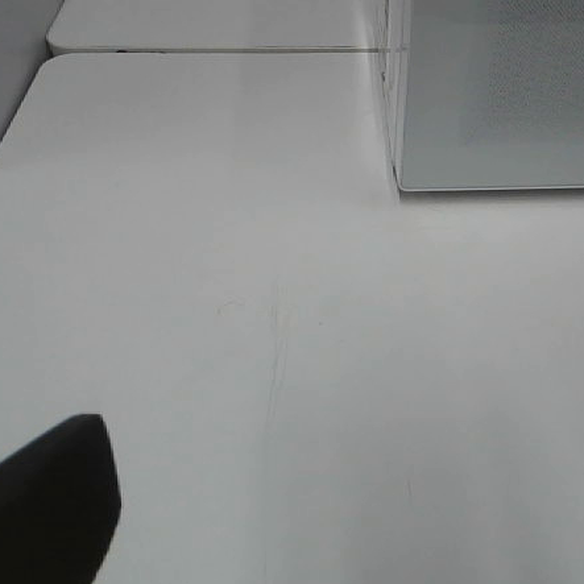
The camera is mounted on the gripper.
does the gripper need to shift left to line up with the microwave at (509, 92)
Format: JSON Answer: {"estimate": false}
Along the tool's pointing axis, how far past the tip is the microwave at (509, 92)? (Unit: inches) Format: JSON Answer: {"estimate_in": 15.5}
